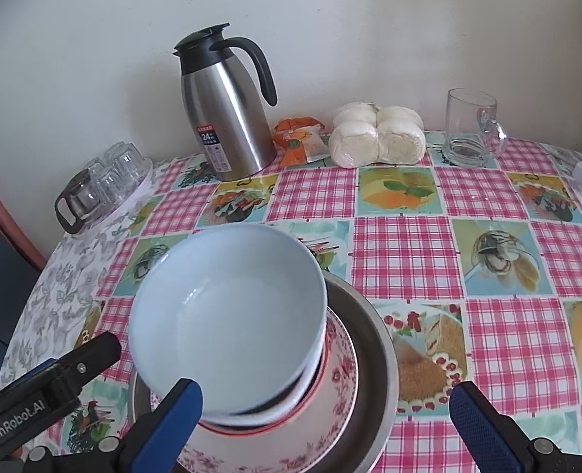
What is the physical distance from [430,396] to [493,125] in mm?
374

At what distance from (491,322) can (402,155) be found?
28.5cm

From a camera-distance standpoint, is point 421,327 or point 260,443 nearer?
point 260,443

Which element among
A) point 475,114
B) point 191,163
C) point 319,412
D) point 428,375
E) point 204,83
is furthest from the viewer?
point 191,163

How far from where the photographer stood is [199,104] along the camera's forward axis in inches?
17.22

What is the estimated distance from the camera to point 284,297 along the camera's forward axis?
167 mm

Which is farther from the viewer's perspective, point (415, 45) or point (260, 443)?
point (415, 45)

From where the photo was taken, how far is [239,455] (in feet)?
0.594

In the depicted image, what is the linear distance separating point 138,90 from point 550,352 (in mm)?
875

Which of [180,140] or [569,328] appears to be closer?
[569,328]

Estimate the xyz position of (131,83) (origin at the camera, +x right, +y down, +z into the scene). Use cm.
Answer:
(-38.3, -38.4, 57.2)

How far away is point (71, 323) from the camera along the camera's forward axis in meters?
0.401

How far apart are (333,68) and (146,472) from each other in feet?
2.004

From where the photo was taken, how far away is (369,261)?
33.0 cm

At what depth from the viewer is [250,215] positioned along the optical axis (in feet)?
1.455

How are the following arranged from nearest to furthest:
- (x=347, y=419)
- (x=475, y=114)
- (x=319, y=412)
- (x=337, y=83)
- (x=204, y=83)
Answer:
(x=347, y=419) → (x=319, y=412) → (x=475, y=114) → (x=204, y=83) → (x=337, y=83)

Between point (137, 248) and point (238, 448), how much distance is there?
394 mm

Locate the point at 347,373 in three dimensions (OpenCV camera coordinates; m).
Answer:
(0.041, 0.102, 0.203)

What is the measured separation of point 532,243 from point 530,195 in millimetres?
108

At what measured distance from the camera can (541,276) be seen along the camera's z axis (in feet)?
0.829

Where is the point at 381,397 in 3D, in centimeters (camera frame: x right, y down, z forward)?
(6.1, 10.9, 17.5)

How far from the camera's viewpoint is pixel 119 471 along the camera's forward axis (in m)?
0.051

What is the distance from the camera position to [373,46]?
0.459 metres
